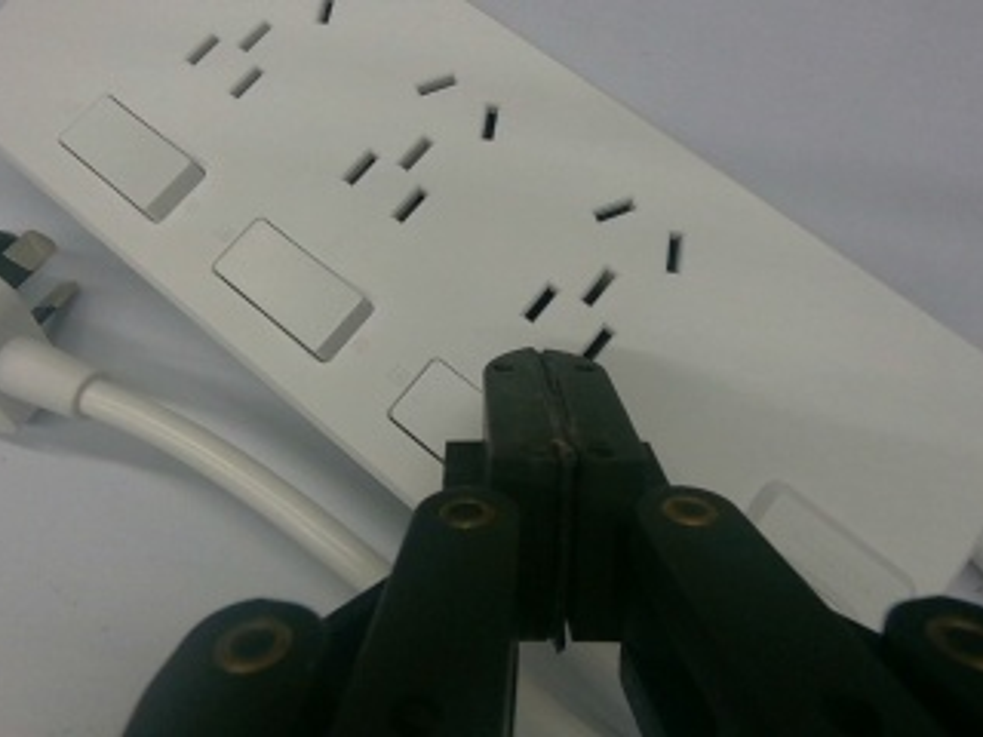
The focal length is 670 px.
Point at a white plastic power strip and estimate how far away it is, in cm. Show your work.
Location: (477, 201)
Endpoints: (406, 502), (656, 130)
Span in the image = √((656 - 406)² + (502 - 130)²) = 448 px
Physical span ≈ 8.5 cm
Distance from the camera = focal length · physical span / span in the image = 670 · 8.5 / 448 = 12.7 cm
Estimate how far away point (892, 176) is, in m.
0.151
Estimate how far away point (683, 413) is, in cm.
11.5
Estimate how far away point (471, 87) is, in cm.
13.3
